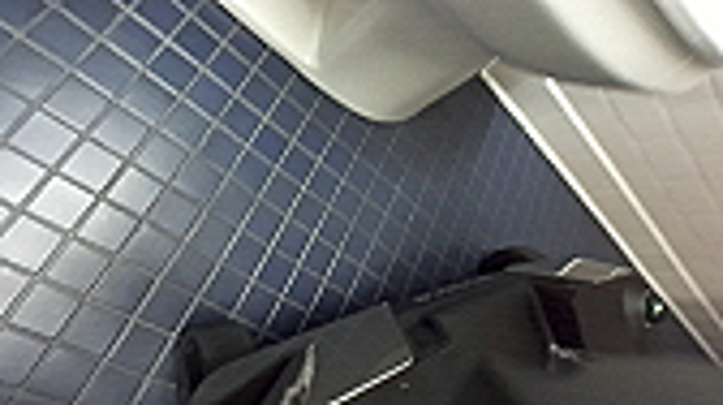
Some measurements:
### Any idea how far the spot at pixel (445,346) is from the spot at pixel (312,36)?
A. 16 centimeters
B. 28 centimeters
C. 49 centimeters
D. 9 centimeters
C.

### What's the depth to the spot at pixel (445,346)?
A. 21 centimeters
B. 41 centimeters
B.

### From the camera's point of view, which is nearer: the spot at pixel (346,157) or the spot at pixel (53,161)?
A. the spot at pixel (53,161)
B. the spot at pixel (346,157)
A.

